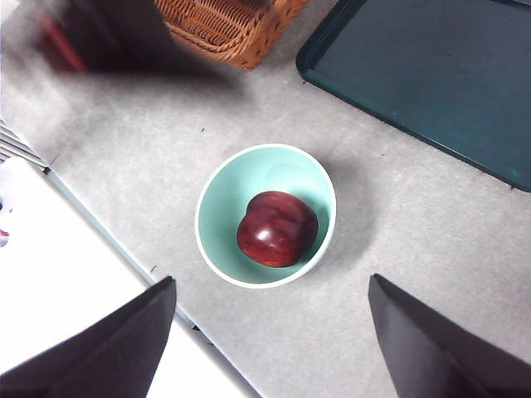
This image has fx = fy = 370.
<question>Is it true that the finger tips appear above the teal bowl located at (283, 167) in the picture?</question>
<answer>No</answer>
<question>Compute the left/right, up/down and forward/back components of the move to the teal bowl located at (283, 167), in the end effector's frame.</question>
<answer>Right 1.0 cm / down 2.4 cm / forward 21.9 cm</answer>
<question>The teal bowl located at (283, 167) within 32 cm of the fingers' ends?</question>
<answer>Yes</answer>
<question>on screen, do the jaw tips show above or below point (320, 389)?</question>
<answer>Above</answer>
